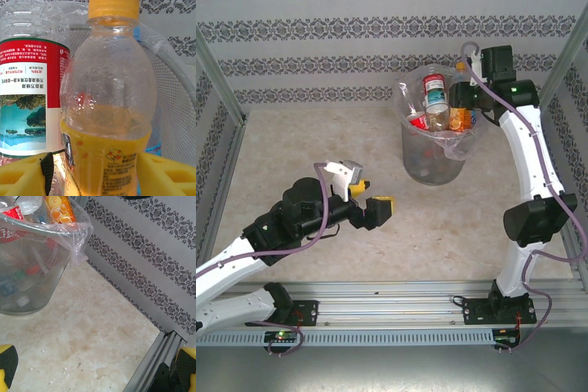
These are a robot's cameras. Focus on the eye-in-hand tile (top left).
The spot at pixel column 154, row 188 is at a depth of 3 inches.
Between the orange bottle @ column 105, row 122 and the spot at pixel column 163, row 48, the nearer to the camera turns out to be the orange bottle @ column 105, row 122.
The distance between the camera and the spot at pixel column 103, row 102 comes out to 4 inches.
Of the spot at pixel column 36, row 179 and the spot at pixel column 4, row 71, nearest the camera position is the spot at pixel column 36, row 179.
